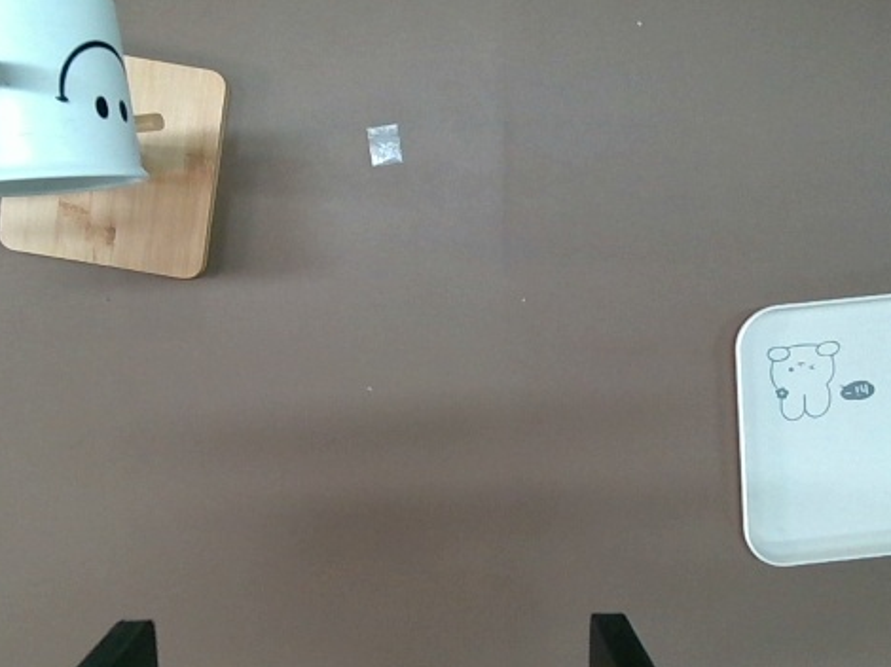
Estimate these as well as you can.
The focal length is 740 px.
<question>Is the cup less than 40 centimetres away from the gripper tips or not? (Y/N)</question>
<answer>Y</answer>
